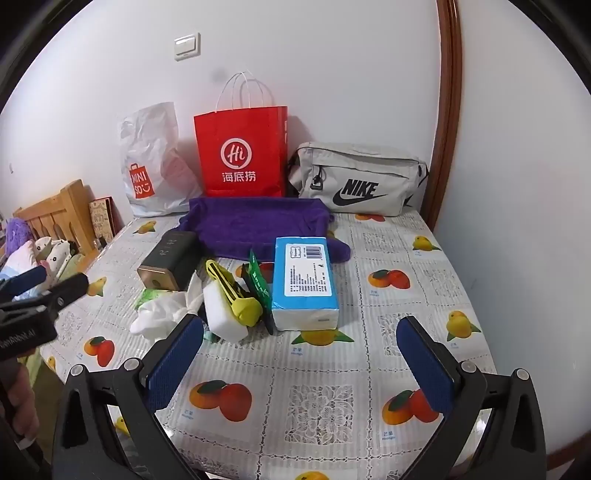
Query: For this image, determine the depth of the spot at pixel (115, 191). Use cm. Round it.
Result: The depth is 71 centimeters.
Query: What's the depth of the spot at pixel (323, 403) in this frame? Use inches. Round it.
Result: Approximately 9 inches.
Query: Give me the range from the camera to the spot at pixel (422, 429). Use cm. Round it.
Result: Around 19 centimeters.
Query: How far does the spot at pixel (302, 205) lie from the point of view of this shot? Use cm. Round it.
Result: About 58 centimeters from the camera.
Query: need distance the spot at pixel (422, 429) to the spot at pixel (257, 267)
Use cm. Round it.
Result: 34 centimeters
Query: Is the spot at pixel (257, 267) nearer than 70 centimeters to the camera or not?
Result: yes
